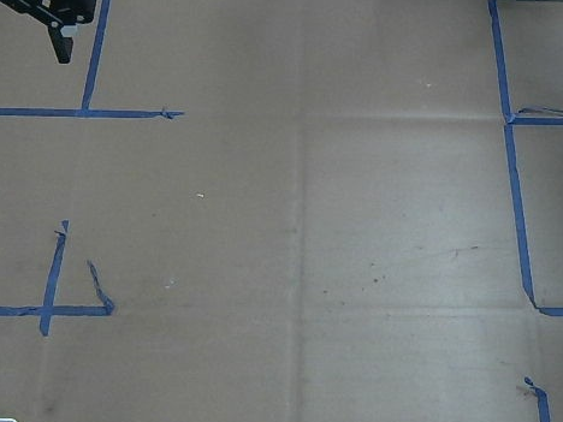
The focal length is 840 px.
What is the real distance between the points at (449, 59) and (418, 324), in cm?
34.8
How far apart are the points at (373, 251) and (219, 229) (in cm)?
16.7
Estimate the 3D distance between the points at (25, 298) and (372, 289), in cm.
35.0
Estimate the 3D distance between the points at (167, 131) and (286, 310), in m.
0.258
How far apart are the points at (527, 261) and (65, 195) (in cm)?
50.4
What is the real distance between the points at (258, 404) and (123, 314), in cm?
16.7
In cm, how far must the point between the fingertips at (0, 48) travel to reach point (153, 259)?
32.5
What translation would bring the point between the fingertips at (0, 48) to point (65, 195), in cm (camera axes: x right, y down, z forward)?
-6.3, 10.9, 30.7
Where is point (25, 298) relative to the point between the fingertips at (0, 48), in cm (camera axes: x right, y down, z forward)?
-8.0, 21.2, 24.3
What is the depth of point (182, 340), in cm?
83.3
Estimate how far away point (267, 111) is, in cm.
97.7
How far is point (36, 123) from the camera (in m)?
0.949
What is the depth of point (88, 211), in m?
0.899
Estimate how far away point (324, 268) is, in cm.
87.6
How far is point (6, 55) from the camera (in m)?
0.994
